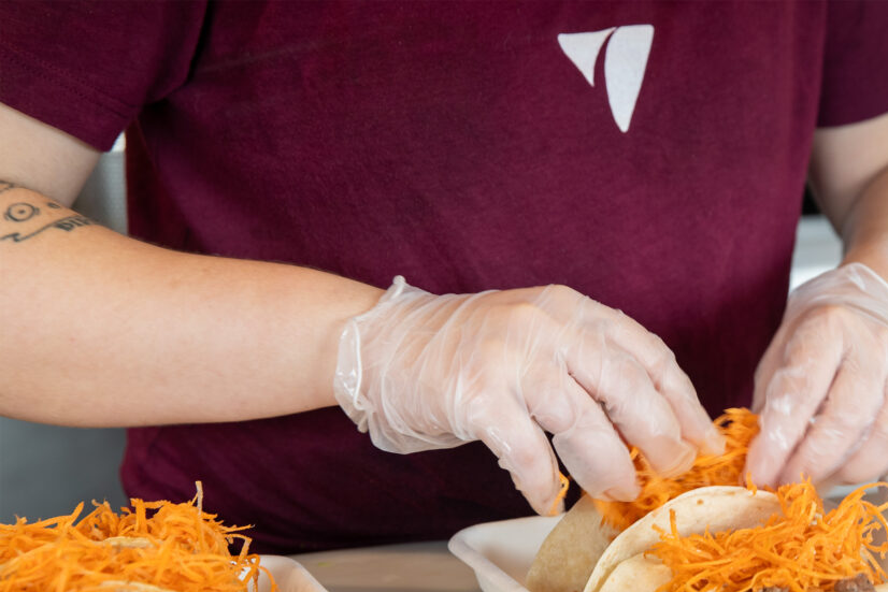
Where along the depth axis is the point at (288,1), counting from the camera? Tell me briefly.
Maybe 0.842 meters.
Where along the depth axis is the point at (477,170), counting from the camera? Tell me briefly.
Maybe 0.880 meters.
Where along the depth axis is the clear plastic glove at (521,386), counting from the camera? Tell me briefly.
Maybe 0.747 meters.
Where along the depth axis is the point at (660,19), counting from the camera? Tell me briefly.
Maybe 0.906 meters.
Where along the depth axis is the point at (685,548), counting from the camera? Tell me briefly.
Maybe 0.706 meters.
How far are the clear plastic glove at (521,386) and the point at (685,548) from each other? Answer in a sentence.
They're about 0.110 meters apart.
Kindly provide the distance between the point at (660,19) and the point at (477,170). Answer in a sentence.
They're about 0.139 meters apart.
